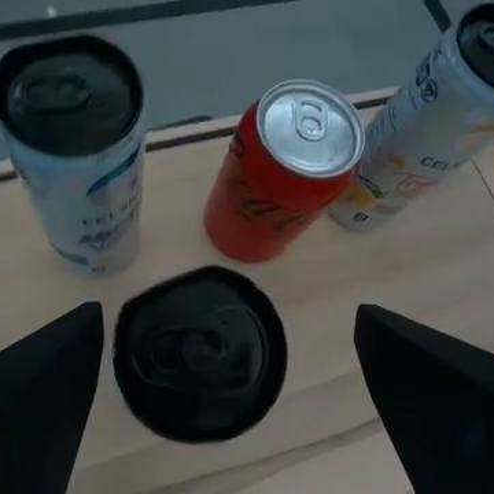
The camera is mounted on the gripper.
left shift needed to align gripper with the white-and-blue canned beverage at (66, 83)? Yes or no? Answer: yes
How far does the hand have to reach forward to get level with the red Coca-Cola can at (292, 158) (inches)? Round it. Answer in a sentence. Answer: The fingertips would come level with the red Coca-Cola can at (292, 158) after a forward move of 4 inches.
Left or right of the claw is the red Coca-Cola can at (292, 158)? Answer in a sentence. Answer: Measured against the claw, the red Coca-Cola can at (292, 158) lies right.
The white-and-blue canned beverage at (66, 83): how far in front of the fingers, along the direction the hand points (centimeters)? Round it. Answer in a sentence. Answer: To be level with the white-and-blue canned beverage at (66, 83), the gripper must still advance 8 centimeters.
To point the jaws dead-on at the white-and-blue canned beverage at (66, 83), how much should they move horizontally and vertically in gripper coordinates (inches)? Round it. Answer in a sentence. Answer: To center the white-and-blue canned beverage at (66, 83) on the tool axis, the gripper moves 2 inches to the left and 2 inches up.
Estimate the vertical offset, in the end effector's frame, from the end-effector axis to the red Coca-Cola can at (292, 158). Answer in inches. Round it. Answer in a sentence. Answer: The gripper's vertical error to the red Coca-Cola can at (292, 158), expressed in its own frame, is 1 inch up.
